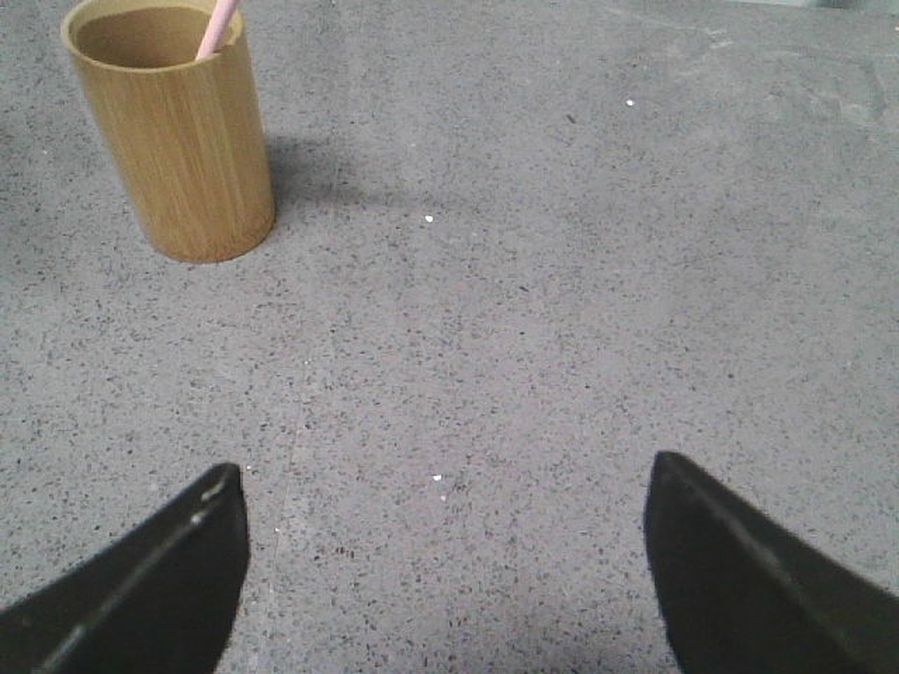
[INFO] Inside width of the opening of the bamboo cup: 70mm
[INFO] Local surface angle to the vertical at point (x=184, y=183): 4 degrees
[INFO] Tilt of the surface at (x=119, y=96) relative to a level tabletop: 89 degrees
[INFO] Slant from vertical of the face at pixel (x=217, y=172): 4 degrees
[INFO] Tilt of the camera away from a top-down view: 36 degrees
